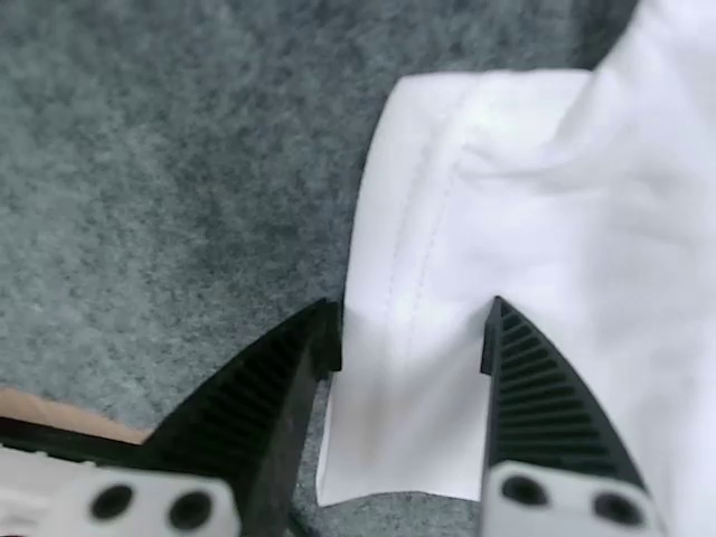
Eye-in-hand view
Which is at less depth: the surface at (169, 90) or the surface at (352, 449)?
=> surface at (169, 90)
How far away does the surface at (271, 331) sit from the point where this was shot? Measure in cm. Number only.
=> 11.4
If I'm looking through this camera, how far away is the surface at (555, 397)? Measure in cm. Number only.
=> 9.1
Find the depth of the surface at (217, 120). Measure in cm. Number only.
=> 10.1
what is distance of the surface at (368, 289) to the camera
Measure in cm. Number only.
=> 11.8
